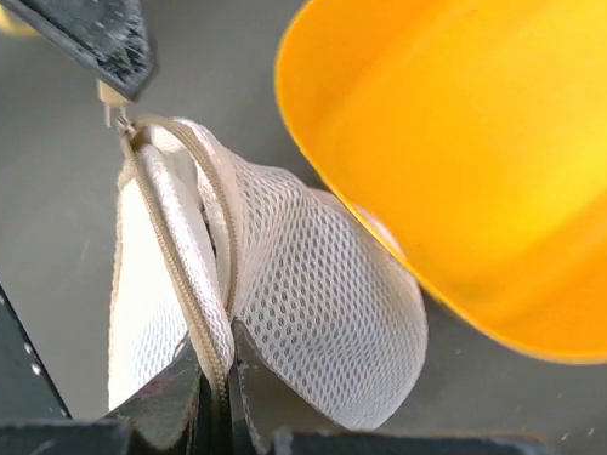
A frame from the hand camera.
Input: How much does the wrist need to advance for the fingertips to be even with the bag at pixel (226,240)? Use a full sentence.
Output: Looking down the gripper's axis, the fingertips are behind the bag by 18 mm.
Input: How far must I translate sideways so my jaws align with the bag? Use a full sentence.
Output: Relative to the jaws, the side-to-side position of the bag is 1 mm right.
